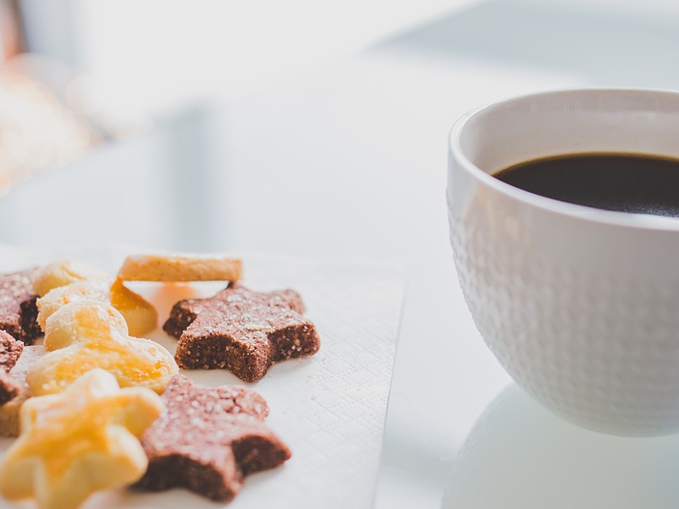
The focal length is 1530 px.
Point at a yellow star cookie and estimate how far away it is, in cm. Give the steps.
Position in the image: (78, 444)
Edge pixels: (5, 497), (151, 392)
Apparent span = √((151 − 5)² + (497 − 392)²) = 180 px
Real span ≈ 4.4 cm
Distance from the camera = focal length × real span / apparent span = 1530 × 4.4 / 180 = 37.4 cm
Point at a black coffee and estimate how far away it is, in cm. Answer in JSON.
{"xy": [646, 185], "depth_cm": 42.7}
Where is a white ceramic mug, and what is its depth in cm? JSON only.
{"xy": [658, 274], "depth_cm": 36.1}
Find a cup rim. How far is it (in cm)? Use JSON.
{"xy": [634, 217], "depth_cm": 36.2}
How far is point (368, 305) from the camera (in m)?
0.476
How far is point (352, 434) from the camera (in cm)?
40.9
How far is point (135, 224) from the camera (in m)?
0.544
